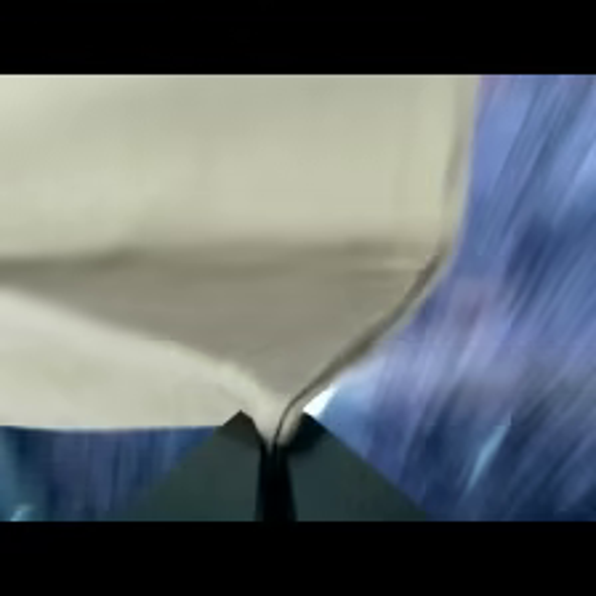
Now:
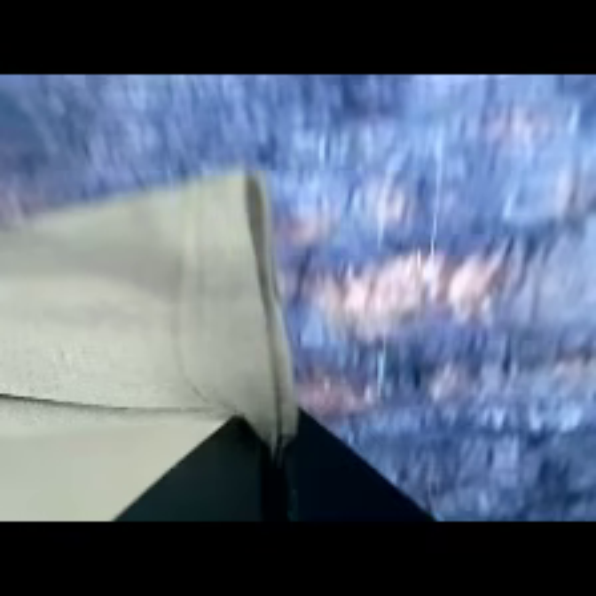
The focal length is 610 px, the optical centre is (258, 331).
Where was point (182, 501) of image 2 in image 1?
on the gripper
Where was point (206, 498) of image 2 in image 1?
on the gripper
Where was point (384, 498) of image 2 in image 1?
on the gripper
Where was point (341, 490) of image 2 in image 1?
on the gripper
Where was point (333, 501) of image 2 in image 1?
on the gripper
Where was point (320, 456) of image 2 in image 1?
on the gripper
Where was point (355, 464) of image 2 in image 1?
on the gripper
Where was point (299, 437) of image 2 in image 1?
on the gripper
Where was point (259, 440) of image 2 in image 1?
on the gripper
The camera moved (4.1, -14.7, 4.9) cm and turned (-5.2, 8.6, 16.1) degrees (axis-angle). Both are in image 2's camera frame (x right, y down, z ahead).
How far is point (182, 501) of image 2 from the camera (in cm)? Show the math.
Same point in image 1: it moves with the camera, so can't triangulate
Depth ≈ 10.4 cm
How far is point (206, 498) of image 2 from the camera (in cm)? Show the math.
Same point in image 1: it moves with the camera, so can't triangulate
Depth ≈ 10.5 cm
